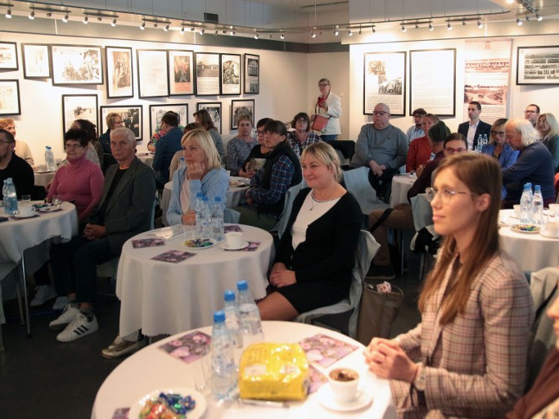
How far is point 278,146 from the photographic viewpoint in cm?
521

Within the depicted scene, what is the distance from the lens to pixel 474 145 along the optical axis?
28.2ft

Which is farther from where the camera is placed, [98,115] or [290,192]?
[98,115]

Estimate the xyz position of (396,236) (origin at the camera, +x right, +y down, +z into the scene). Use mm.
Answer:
(1209, 283, 5748)

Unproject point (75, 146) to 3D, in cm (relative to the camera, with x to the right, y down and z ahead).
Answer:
(-183, -56, 512)

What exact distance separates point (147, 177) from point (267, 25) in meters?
8.22

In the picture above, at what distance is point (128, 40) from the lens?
8.89 metres

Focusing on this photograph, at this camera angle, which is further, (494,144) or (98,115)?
(98,115)

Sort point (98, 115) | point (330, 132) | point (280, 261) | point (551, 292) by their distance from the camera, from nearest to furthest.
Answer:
1. point (551, 292)
2. point (280, 261)
3. point (98, 115)
4. point (330, 132)

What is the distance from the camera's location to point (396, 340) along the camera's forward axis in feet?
6.92

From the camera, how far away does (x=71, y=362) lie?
392 cm

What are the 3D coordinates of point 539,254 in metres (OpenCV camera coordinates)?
(1.76, 0.31, 3.73)

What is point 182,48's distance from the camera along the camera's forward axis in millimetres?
9875

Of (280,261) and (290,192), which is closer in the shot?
(280,261)

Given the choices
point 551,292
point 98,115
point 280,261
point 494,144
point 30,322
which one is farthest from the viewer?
point 98,115

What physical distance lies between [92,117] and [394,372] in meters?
7.64

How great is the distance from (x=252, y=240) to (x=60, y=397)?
4.93ft

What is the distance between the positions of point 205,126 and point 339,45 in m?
5.89

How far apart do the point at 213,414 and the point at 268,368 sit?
0.70ft

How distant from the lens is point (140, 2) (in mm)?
8971

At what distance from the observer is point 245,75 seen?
11.2 meters

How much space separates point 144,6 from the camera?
9.06m

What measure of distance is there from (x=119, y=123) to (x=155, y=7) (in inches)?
85.5
